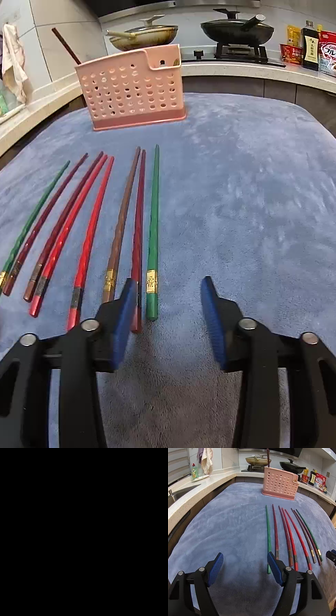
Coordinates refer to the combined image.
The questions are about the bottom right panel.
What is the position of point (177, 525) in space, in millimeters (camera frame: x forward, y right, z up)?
(186, -262, 25)

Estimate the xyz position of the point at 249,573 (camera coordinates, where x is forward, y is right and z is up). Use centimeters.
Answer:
(14.0, -0.3, -8.1)

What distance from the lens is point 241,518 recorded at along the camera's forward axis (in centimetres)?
23.8

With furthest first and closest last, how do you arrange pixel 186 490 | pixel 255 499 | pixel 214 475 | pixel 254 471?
pixel 254 471 → pixel 214 475 → pixel 186 490 → pixel 255 499

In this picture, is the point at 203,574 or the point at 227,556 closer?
the point at 203,574

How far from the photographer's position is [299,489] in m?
0.629

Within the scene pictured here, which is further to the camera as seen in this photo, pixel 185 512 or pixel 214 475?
pixel 214 475

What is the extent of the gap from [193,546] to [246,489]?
0.389 metres

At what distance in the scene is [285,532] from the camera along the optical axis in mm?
215

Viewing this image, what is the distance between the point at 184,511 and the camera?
0.212 metres

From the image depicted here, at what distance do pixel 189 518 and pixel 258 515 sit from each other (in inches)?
10.84

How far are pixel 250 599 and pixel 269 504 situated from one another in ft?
1.044

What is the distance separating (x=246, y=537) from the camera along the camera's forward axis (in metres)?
0.195

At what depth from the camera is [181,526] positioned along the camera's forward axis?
0.684ft

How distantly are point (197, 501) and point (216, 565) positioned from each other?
1.058 ft

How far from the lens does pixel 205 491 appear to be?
0.304 m

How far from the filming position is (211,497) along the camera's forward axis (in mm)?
382

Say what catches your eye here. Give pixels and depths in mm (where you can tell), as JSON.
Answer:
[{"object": "blue-grey cloth", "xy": [231, 528], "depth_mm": 209}, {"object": "pink perforated holder", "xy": [280, 483], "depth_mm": 311}, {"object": "steel sink", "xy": [168, 502]}]
